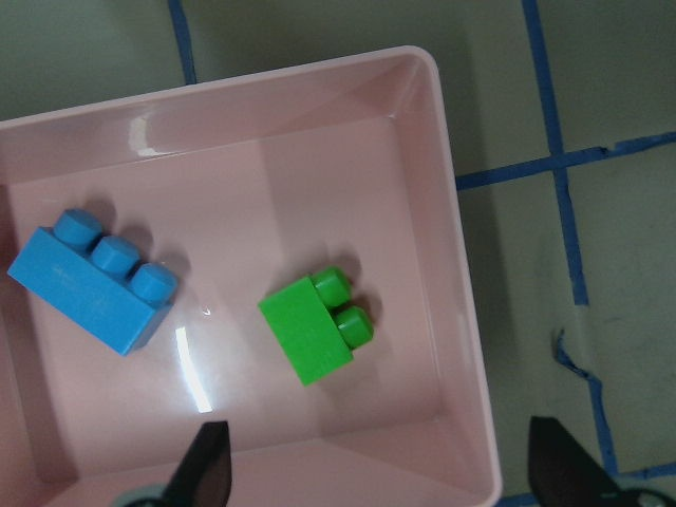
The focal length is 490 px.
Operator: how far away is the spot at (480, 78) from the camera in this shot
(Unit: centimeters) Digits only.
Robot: 34.1
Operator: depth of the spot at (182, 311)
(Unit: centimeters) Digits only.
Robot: 34.8
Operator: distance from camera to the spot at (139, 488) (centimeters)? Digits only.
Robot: 34.3
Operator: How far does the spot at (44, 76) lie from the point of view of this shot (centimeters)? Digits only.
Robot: 34.2
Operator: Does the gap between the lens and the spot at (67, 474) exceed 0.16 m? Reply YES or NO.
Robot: YES.
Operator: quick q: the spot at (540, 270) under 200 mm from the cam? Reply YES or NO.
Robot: NO.
